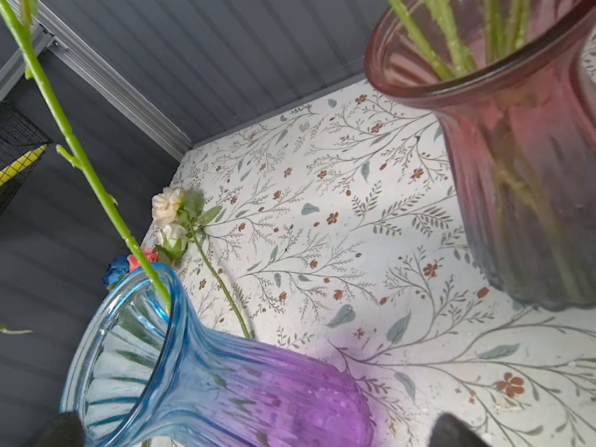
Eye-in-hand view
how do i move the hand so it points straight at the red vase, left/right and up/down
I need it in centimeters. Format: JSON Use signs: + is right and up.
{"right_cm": 16.6, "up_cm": 0.4}
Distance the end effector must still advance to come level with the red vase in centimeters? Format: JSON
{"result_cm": 11.2}
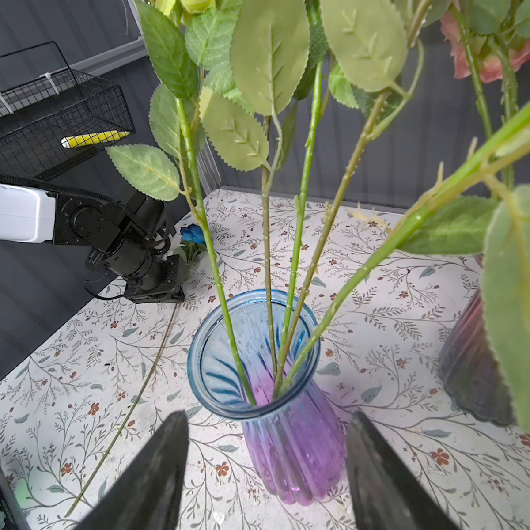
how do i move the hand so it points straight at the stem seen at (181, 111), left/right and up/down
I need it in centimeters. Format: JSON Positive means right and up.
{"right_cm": -5.4, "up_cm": 8.0}
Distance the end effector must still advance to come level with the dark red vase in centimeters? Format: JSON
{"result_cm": 15.6}
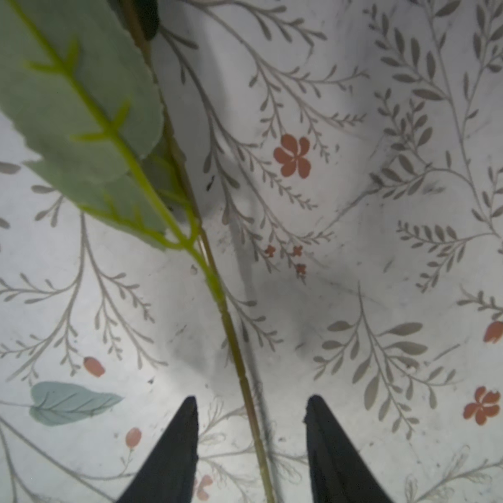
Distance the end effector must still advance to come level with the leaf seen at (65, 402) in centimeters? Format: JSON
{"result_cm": 1.1}
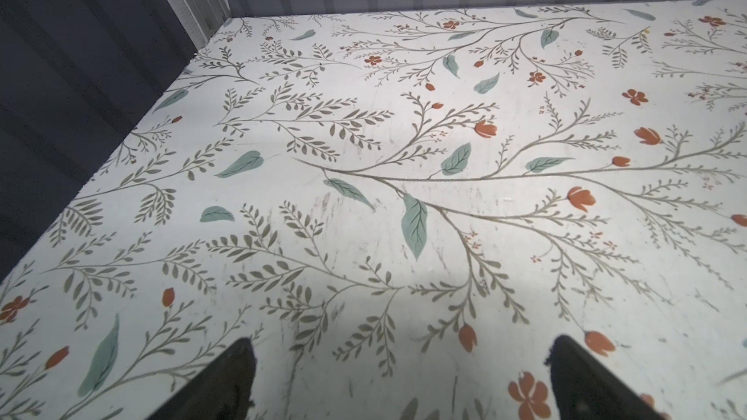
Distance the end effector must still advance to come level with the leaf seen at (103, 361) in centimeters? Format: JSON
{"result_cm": 3.2}
